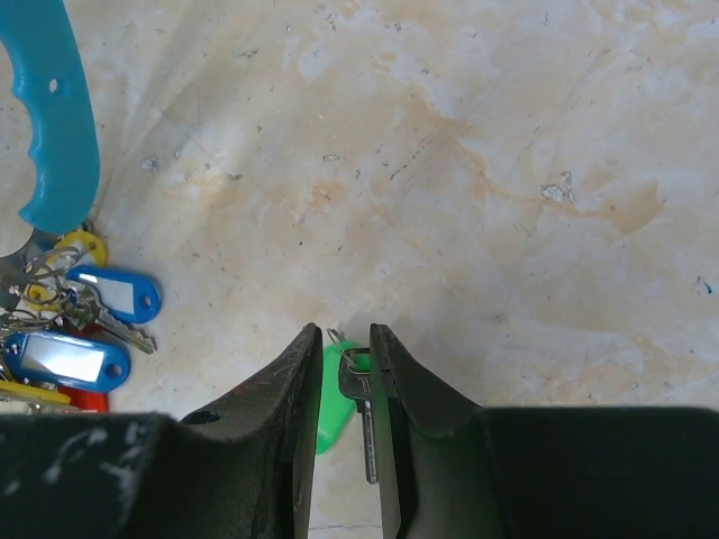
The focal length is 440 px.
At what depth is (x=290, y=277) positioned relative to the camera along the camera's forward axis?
0.180 metres

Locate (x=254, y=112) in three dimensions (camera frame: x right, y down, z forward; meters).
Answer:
(-0.045, -0.068, 0.187)

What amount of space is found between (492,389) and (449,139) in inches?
3.72

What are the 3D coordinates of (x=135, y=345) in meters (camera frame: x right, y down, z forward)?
(-0.099, 0.032, 0.193)

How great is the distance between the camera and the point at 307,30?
0.599 feet

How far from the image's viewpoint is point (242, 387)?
9.2cm

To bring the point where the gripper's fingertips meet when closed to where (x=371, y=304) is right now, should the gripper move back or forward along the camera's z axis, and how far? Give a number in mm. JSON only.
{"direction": "forward", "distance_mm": 23}

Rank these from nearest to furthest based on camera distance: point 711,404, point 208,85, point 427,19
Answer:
point 711,404
point 427,19
point 208,85

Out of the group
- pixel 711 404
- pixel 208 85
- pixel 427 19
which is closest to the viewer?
pixel 711 404

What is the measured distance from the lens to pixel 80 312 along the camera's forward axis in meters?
0.197

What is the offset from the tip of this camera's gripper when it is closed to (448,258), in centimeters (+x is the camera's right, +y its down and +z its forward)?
(3.7, -2.6, 1.7)

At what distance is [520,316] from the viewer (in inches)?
6.27

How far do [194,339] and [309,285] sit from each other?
5.7 cm

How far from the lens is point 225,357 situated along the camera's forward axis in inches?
7.30

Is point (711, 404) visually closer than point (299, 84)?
Yes

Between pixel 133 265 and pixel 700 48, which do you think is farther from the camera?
pixel 133 265

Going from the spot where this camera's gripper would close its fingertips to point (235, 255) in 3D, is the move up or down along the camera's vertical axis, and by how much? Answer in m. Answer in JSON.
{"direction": "up", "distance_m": 0.028}

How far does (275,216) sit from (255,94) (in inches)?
2.10

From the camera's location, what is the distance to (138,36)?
0.661 ft

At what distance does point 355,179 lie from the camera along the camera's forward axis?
6.90 inches

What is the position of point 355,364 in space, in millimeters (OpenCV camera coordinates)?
(-1, 35, 169)

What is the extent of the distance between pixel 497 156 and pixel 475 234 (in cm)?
3.0

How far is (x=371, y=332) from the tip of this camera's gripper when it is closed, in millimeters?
13

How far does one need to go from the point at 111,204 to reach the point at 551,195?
188 mm

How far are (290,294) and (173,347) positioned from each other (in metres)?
0.059

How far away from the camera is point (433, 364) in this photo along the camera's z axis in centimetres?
16.6

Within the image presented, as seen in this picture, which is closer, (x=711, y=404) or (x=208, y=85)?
(x=711, y=404)
